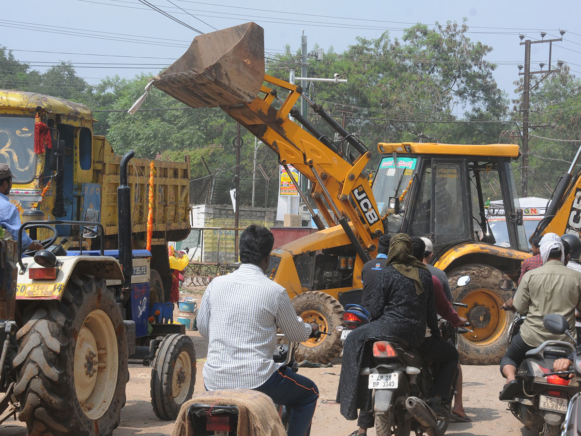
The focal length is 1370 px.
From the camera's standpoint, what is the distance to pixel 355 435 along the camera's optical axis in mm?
10203

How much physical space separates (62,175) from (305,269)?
424 centimetres

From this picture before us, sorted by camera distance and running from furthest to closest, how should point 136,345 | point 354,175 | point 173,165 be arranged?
point 173,165, point 354,175, point 136,345

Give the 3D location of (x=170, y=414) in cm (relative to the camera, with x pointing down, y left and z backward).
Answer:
(173, 105, -1210)

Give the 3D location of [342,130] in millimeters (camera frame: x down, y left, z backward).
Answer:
(-1213, -716, -19078)

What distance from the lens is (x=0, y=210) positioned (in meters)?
10.0

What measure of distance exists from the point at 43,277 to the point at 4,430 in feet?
8.50

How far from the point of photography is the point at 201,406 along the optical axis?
658 centimetres

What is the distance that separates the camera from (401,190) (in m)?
19.1

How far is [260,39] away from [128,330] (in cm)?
609

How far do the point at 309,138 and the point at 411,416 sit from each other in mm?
9293

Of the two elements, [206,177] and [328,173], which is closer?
[328,173]

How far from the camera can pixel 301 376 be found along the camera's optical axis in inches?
319

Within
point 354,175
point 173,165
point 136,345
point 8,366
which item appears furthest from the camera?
point 173,165

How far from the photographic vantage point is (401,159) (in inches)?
758

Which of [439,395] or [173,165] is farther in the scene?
[173,165]

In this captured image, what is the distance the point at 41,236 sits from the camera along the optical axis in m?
15.8

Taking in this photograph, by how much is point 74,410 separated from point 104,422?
3.58 ft

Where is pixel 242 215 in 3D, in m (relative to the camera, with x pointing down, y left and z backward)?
(-0.12, 2.11, -60.87)

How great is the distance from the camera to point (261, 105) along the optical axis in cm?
1819

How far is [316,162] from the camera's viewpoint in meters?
18.8

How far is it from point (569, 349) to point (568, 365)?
1.74 ft

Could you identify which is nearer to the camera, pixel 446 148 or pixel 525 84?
pixel 446 148
